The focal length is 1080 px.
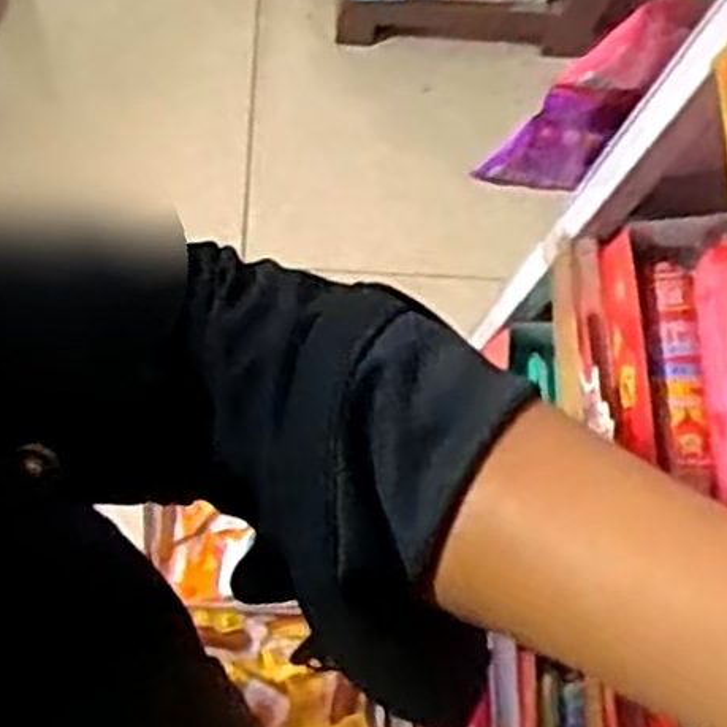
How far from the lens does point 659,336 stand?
1.897ft

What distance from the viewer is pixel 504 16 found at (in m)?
1.69

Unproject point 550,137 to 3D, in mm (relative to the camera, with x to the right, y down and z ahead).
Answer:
(98, -121, 579)

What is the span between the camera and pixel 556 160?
601mm

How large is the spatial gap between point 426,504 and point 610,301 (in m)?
0.30

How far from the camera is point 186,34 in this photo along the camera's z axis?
191.5cm

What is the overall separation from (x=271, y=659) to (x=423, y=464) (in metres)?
1.05

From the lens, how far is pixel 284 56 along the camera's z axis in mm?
1884

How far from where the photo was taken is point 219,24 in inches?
74.97

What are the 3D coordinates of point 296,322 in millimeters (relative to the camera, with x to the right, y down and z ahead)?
(-22, -14, 351)

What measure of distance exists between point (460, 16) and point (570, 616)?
1519mm

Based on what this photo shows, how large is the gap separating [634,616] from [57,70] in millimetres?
1850

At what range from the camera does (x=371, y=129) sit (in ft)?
6.19

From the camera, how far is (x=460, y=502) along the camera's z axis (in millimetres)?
326

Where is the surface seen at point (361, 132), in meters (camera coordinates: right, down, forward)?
(-0.003, -0.410, 1.894)

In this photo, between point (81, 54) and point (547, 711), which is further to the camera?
point (81, 54)

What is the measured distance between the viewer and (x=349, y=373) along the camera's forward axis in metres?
0.33

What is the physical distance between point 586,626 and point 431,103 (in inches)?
62.26

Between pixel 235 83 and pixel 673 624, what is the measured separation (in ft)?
5.42
